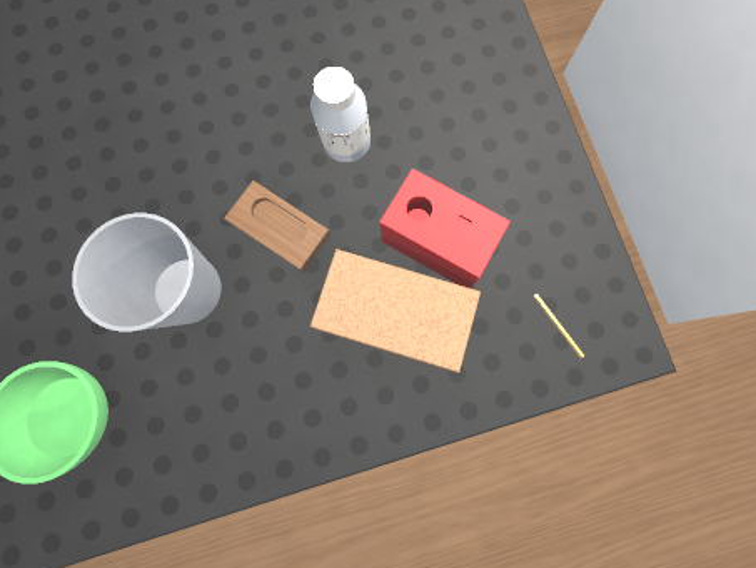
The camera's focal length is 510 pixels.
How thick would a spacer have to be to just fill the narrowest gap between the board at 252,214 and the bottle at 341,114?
6 centimeters
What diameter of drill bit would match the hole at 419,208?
2 centimeters
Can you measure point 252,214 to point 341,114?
12 centimeters
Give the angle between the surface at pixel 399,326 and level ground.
0 deg
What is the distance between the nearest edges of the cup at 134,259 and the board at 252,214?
4 centimeters
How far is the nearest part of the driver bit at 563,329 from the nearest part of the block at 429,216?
5 centimeters
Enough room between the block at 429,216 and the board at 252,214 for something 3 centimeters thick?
yes
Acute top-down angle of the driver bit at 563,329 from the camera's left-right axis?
55 deg
